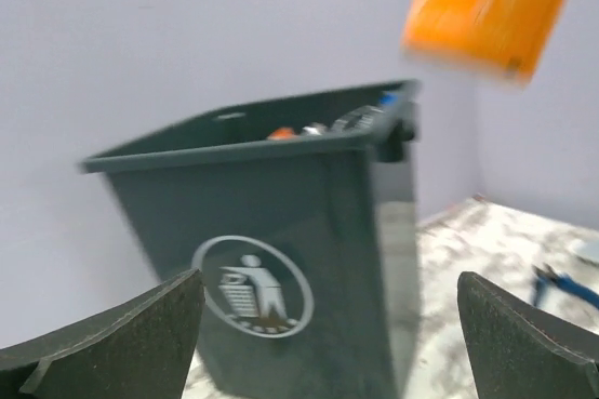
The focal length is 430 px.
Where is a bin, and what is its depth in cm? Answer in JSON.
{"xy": [296, 227], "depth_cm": 38.0}
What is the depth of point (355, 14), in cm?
74.1
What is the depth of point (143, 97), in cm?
60.0
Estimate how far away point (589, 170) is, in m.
0.793
